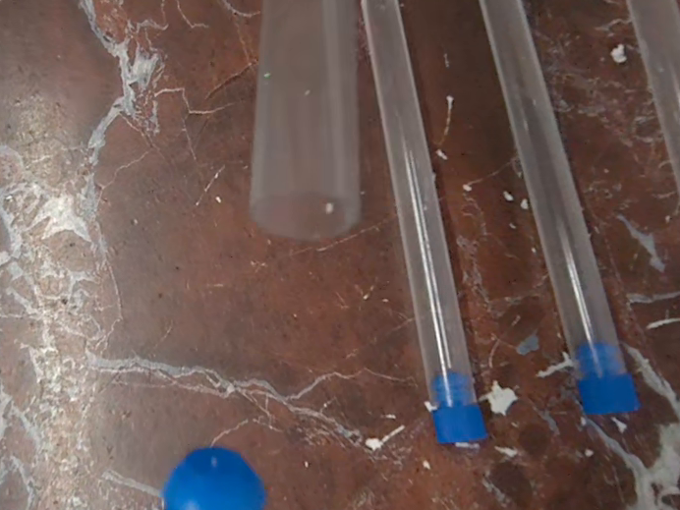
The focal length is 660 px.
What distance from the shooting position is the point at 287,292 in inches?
10.07

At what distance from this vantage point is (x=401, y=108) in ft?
0.850

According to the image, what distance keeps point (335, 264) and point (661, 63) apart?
132 mm

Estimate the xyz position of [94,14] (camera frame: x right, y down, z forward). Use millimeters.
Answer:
(-105, -97, 263)

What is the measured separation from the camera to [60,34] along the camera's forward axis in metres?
0.261

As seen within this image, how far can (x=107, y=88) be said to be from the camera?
26.0cm

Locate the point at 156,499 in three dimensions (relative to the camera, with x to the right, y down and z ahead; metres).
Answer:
(-0.069, 0.084, 0.246)

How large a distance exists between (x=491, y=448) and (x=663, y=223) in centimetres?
9.6

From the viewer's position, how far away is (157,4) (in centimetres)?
26.4

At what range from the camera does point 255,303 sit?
25.5cm

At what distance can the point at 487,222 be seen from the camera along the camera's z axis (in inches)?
10.33

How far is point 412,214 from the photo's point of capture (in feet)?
0.838

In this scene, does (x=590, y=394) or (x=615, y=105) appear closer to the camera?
(x=590, y=394)

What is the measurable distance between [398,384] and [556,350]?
56 mm

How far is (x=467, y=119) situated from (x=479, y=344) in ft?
0.257

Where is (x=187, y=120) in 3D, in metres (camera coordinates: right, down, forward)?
(-0.063, -0.051, 0.260)

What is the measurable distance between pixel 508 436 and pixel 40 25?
238 mm

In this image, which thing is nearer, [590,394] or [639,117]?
[590,394]

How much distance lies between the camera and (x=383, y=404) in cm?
25.4

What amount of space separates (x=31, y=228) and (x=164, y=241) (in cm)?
5.6

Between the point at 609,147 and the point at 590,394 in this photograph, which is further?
the point at 609,147
